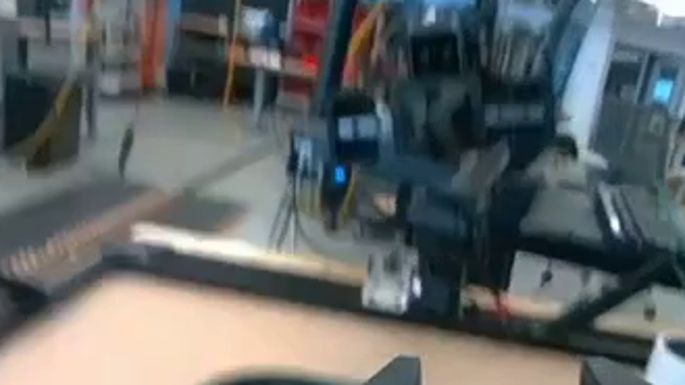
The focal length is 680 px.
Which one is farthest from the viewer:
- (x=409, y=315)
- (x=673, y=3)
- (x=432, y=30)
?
(x=673, y=3)

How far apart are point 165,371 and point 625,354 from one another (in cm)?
56.8

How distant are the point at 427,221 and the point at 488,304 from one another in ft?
0.725

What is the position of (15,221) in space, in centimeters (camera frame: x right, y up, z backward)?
(-166.0, -16.6, -373.6)

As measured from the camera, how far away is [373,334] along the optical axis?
814 mm

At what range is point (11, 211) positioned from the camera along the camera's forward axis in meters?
3.870

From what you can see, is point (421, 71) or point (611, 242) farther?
point (611, 242)

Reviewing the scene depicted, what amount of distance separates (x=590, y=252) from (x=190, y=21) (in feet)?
14.942

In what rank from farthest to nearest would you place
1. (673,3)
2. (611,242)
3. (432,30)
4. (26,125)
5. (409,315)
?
(26,125) > (673,3) > (611,242) > (409,315) > (432,30)

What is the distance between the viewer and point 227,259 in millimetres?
963

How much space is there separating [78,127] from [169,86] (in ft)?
2.612

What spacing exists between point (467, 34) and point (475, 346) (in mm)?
430

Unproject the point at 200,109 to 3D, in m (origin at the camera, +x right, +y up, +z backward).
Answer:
(-1.083, 0.635, -5.630)

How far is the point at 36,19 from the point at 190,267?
4.536 meters

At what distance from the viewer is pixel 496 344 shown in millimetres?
839

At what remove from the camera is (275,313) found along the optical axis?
838 millimetres

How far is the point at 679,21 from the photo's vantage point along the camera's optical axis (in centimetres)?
376.9

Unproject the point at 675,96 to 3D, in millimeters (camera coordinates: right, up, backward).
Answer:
(1973, 576, -3837)

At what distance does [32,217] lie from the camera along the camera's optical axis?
380.5cm

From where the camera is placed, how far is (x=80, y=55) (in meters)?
5.039

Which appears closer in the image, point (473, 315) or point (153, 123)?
point (473, 315)

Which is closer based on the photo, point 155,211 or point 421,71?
point 421,71

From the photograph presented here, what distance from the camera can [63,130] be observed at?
4.790m
